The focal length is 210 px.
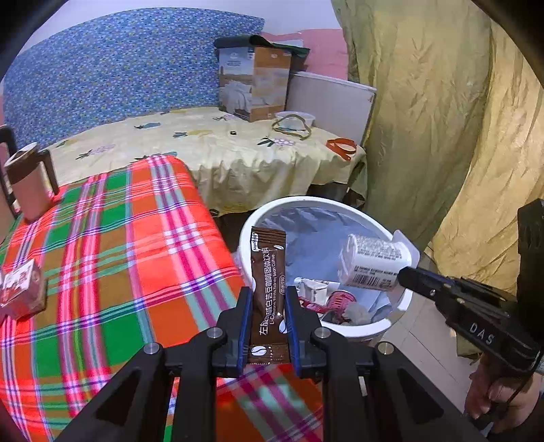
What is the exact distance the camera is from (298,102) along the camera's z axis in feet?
3.879

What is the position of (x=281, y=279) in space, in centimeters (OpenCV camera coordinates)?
(0.7, 2.5, 12.6)

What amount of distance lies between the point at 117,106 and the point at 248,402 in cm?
153.5

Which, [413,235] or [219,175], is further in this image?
[413,235]

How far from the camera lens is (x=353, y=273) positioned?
16.7 centimetres

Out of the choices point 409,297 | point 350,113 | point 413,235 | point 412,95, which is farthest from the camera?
point 350,113

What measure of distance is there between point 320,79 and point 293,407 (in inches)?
55.61

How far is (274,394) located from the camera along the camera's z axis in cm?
13.1

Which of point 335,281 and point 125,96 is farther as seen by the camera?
point 125,96

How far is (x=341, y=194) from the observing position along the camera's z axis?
3.533 feet

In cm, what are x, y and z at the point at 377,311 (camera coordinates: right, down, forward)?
(15.0, 10.2, 25.2)

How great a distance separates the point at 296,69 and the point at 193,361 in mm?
1585

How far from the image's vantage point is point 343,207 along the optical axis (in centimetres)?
34.4

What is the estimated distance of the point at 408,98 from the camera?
2.019 feet

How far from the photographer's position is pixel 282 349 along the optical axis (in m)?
0.098

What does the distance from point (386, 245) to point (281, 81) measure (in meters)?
1.331

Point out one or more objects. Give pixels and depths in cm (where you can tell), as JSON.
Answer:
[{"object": "desk", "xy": [112, 272], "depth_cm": 18.1}, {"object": "yellow sheet", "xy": [217, 152], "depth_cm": 62.8}, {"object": "cup", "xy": [370, 269], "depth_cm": 16.2}, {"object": "pink mug", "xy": [30, 184]}, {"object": "brown coffee sachet", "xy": [267, 269], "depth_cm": 13.1}, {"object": "white trash bin", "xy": [360, 328], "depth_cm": 17.7}]

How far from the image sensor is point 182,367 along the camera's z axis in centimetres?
6.1
